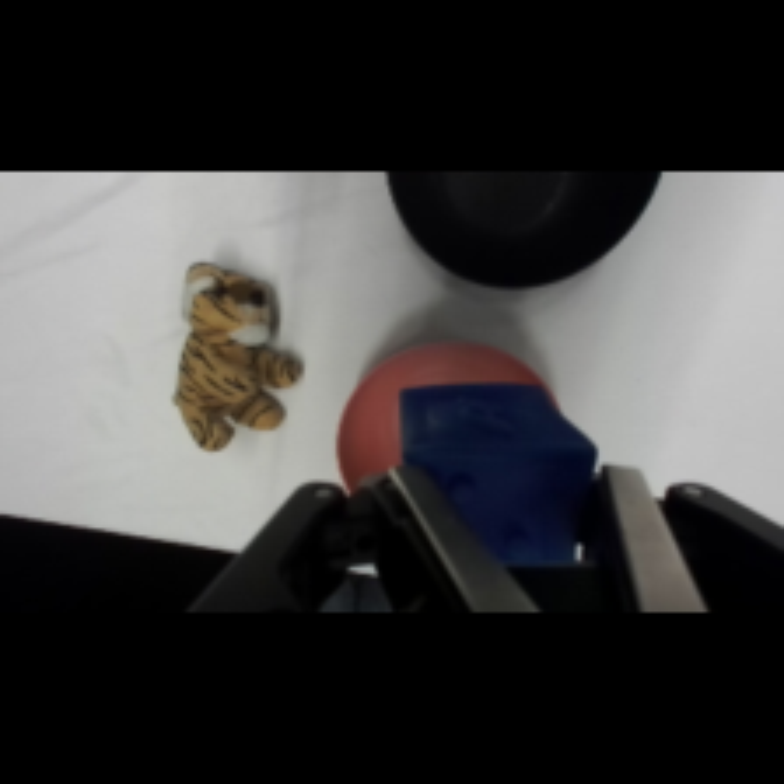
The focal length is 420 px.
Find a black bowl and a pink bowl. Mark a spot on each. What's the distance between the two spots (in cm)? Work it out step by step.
Black bowl: at (523, 218), depth: about 33.1 cm
Pink bowl: at (383, 411), depth: about 36.3 cm
Gap in the image plane: about 18.8 cm
Depth gap = 36.3 - 33.1 = 3.2 cm
Total distance = sqrt(gap in the image plane^2 + depth gap^2) = sqrt(18.8^2 + 3.2^2) = 19.1 cm
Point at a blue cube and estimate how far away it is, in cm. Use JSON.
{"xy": [491, 470], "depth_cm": 11.8}
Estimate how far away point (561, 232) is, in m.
0.32
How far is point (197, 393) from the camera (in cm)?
32.0
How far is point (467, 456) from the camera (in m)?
0.12
